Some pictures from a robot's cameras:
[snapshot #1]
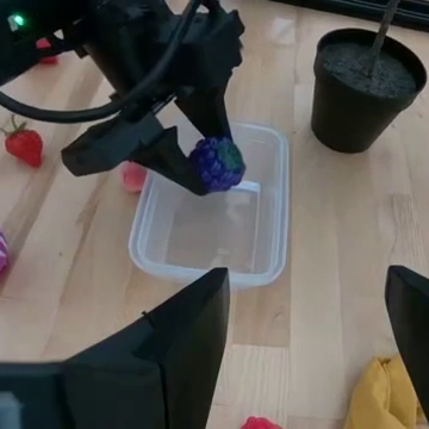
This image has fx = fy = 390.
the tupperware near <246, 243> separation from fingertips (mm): 260
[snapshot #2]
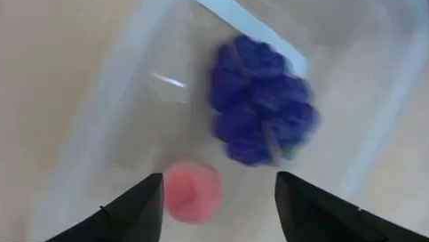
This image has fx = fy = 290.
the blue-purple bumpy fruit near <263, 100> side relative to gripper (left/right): right
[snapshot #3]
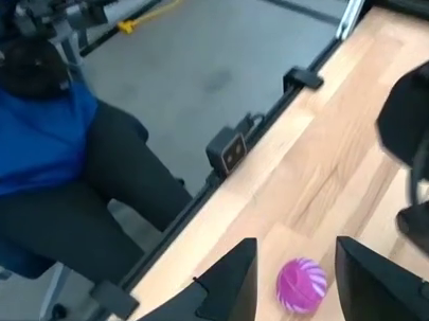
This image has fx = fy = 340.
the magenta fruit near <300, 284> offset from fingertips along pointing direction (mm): 187
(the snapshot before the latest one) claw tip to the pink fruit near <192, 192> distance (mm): 51
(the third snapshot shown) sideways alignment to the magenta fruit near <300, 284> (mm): right by 28
